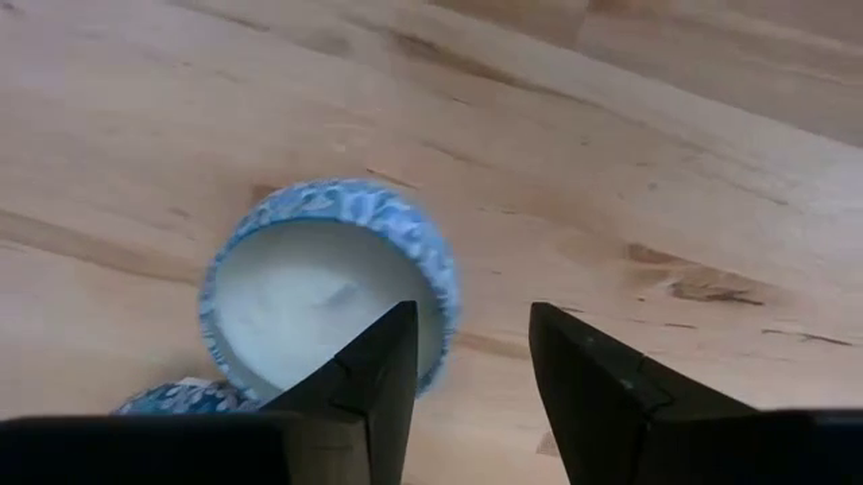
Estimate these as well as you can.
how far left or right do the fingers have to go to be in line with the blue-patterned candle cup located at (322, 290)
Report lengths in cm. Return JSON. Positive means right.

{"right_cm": -4.0}

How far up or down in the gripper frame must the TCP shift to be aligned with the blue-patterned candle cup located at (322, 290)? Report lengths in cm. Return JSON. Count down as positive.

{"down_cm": -0.7}

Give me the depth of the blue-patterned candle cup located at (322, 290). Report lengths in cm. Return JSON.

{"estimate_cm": 10.8}

